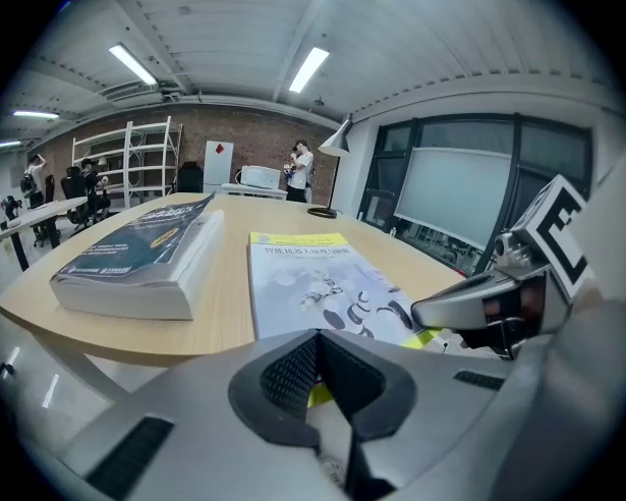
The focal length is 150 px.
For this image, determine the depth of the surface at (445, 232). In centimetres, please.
177
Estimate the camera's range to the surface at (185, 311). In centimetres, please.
11
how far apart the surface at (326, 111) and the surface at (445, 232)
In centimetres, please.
370
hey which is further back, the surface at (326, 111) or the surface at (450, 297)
surface at (326, 111)
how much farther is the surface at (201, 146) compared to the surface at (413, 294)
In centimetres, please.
240
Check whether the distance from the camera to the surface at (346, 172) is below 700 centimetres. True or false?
true
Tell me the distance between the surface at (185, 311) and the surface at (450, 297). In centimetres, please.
23
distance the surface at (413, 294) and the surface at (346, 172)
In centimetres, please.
377
